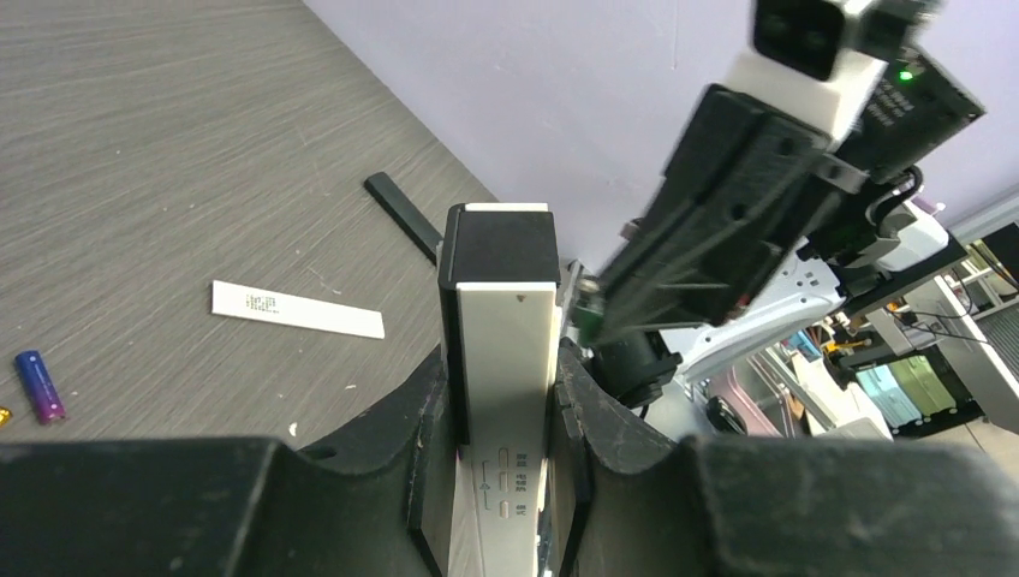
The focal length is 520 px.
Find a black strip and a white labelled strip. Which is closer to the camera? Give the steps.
Black strip: at (380, 185), depth ≈ 60.3 cm
White labelled strip: at (249, 303), depth ≈ 40.9 cm
Depths: 40.9 < 60.3
Closer: white labelled strip
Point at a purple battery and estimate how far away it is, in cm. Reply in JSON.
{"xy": [36, 381], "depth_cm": 28.6}
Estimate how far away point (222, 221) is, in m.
0.438
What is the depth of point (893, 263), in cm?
49.0
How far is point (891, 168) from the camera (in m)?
0.270
